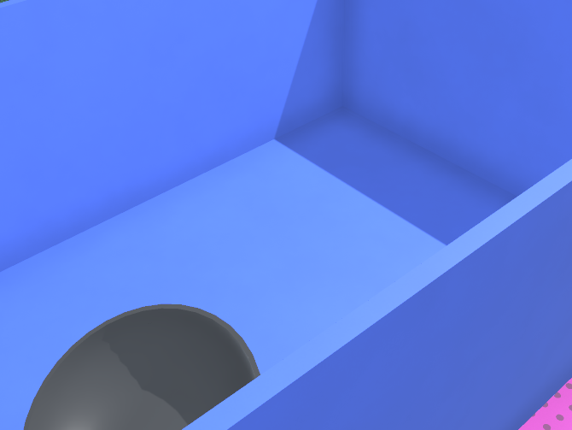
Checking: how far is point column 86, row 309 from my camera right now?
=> Approx. 544 mm.
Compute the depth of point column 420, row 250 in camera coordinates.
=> Approx. 583 mm.
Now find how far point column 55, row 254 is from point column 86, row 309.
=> Approx. 83 mm.
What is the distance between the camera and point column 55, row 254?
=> Approx. 599 mm.
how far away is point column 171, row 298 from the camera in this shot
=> Approx. 550 mm.
